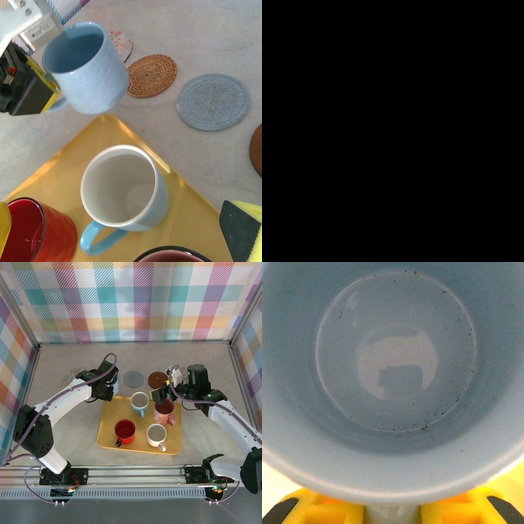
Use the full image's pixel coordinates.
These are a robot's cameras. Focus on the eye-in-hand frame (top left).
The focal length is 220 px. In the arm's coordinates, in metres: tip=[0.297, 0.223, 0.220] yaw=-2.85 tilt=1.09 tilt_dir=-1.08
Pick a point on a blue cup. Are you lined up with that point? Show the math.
Blue cup: pixel (84, 68)
Where the gripper would land if lowered straight down: (176, 253)
Error right in the image ≈ -0.055 m
Error up in the image ≈ 0.177 m
Image right, in the arm's axes = (cos(yaw), sin(yaw)) = (cos(-2.85), sin(-2.85)) = (-0.958, -0.287)
Image up, in the arm's axes = (-sin(yaw), cos(yaw)) = (0.287, -0.958)
Move = error right · image right + error up · image up = -0.055 · (-0.958, -0.287) + 0.177 · (0.287, -0.958) = (0.103, -0.154) m
Goal = tip + move = (0.297, 0.223) + (0.103, -0.154) = (0.400, 0.069) m
Length of the move = √(0.103² + (-0.154)²) = 0.185 m
Lined up (within 0.02 m)? 0.185 ≥ 0.02, so no
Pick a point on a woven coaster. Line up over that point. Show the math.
Woven coaster: pixel (152, 75)
Where the gripper would land if lowered straight down: (176, 253)
Error right in the image ≈ 0.004 m
Error up in the image ≈ 0.296 m
Image right, in the arm's axes = (cos(yaw), sin(yaw)) = (cos(-2.85), sin(-2.85)) = (-0.958, -0.287)
Image up, in the arm's axes = (-sin(yaw), cos(yaw)) = (0.287, -0.958)
Move = error right · image right + error up · image up = 0.004 · (-0.958, -0.287) + 0.296 · (0.287, -0.958) = (0.081, -0.285) m
Goal = tip + move = (0.297, 0.223) + (0.081, -0.285) = (0.378, -0.062) m
Length of the move = √(0.081² + (-0.285)²) = 0.296 m
Lined up already (within 0.02 m)? 0.296 ≥ 0.02, so no
